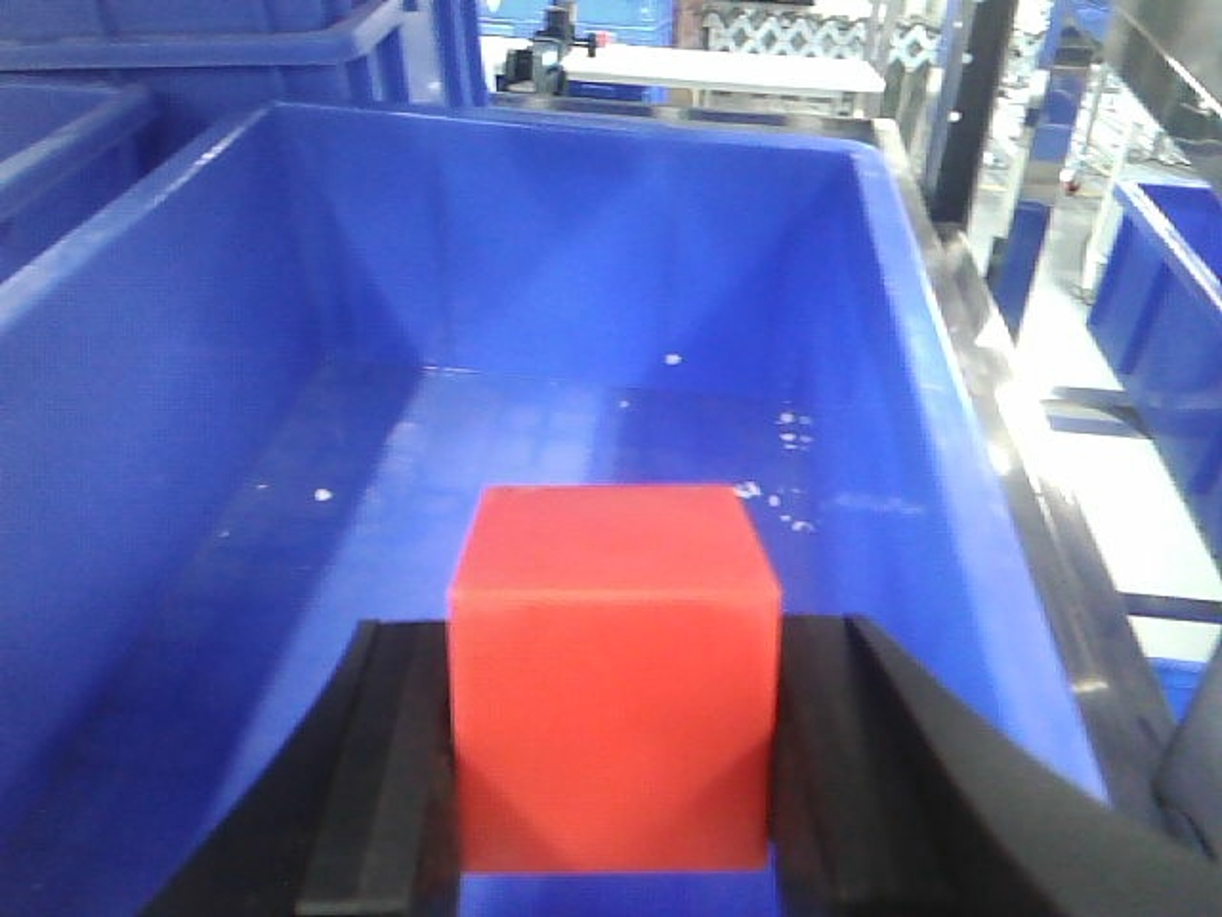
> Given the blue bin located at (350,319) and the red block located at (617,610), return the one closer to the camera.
the red block
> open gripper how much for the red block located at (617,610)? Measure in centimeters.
3.4 centimeters
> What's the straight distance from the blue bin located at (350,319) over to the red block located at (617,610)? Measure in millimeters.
544 millimeters
